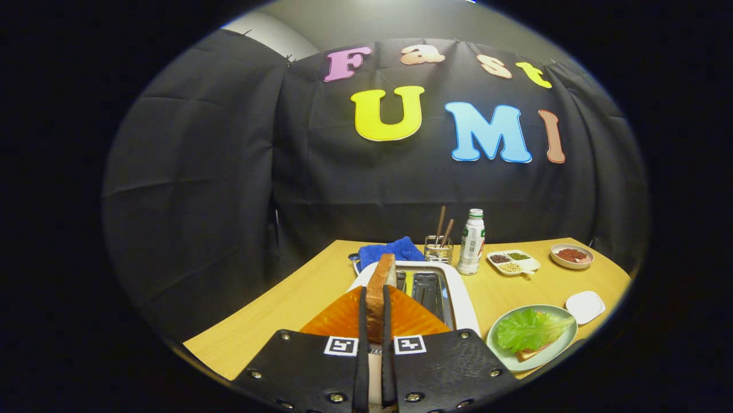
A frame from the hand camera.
Input: Farther one, the white two-slot toaster at <458, 292> or the wooden bench at <298, 298>?
Output: the wooden bench
Input: Tell me the distance from the camera to point <434, 174>. A rough figure will do.
Output: 26 inches
Input: Estimate how far from the lens point <248, 201> is. A rough figure will do.
Output: 28 inches
Input: depth from camera for point <309, 184>
A rough figure will do.
Output: 31 inches
Input: Need depth of point <460, 109> from the camera. A rough figure will do.
Output: 23 inches
Input: Depth to point <491, 137>, please. A rough figure will do.
Output: 22 inches
Input: Farther one, point <529, 191> or point <335, 342>?
Output: point <529, 191>
